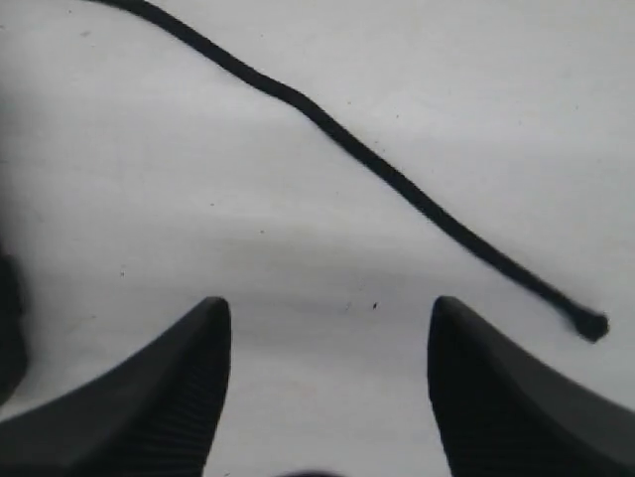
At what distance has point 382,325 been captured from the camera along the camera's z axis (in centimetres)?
24.1

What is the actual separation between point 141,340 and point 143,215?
0.061 meters

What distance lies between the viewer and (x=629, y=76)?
0.758 ft

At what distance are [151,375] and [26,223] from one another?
0.583ft

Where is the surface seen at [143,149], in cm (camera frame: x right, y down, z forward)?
(-7.9, -3.1, 22.4)

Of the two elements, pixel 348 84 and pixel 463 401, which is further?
pixel 348 84

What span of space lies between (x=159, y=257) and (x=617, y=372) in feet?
0.777

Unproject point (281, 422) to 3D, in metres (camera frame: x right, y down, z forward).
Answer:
(-0.017, 0.102, 0.246)

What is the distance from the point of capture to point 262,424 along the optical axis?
0.807ft

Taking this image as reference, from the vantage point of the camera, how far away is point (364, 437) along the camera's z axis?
0.250 m

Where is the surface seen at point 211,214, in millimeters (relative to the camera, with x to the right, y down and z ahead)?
(-49, -2, 230)

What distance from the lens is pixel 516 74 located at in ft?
0.749

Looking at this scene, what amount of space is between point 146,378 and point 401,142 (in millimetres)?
174

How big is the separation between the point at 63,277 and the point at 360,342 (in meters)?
0.145

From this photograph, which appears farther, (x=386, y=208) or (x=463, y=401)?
(x=386, y=208)

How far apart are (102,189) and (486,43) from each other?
18.8cm

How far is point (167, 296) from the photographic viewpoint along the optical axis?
0.234 metres

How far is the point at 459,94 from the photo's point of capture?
22.8 cm

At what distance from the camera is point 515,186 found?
23.5 centimetres

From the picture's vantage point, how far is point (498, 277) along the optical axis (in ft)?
0.792
